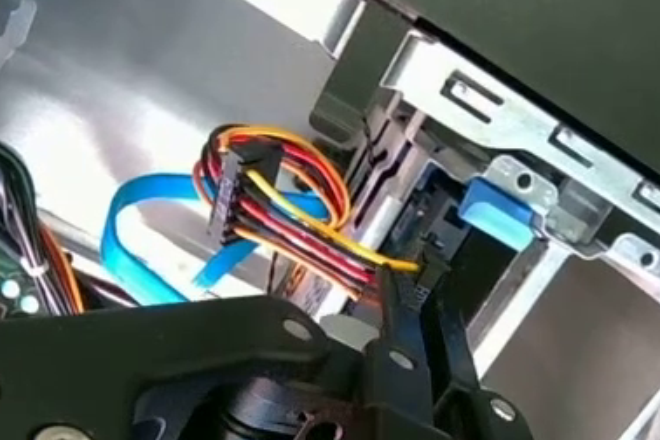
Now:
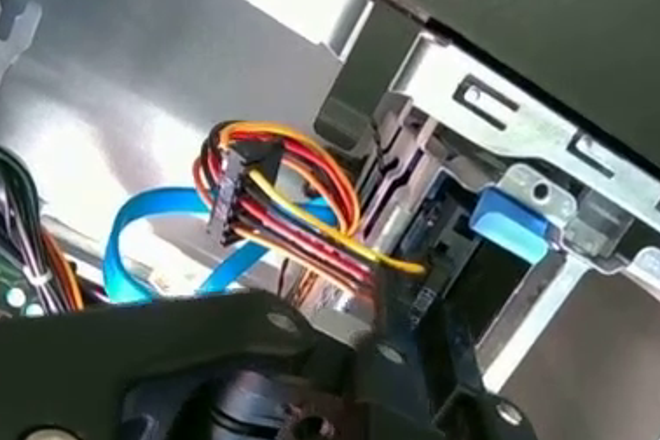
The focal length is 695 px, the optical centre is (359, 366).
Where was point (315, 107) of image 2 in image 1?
[310, 102]
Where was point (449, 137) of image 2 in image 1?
[436, 129]
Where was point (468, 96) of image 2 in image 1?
[455, 91]
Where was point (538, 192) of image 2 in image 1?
[522, 182]
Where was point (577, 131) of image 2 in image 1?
[557, 124]
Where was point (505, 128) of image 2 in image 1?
[490, 121]
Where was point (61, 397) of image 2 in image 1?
on the gripper
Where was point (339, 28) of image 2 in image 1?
[333, 26]
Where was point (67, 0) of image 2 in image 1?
out of view
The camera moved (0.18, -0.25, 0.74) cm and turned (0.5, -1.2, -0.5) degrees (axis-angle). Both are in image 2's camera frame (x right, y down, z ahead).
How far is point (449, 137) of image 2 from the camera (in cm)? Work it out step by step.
Match in image 1: (436, 129)
Lens distortion: small
Corrected for the turn = (436, 129) rotated by (-0.5, 1.2, 0.5) degrees = (453, 136)
Shift in x = 453 - 449 = 4 px, too small to triangulate
Estimated depth ≈ 16.3 cm
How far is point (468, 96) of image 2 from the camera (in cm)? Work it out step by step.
Match in image 1: (455, 91)
Lens distortion: small
Corrected for the turn = (455, 91) rotated by (-0.5, 1.2, 0.5) degrees = (472, 98)
Shift in x = 472 - 468 = 4 px, too small to triangulate
Estimated depth ≈ 12.4 cm
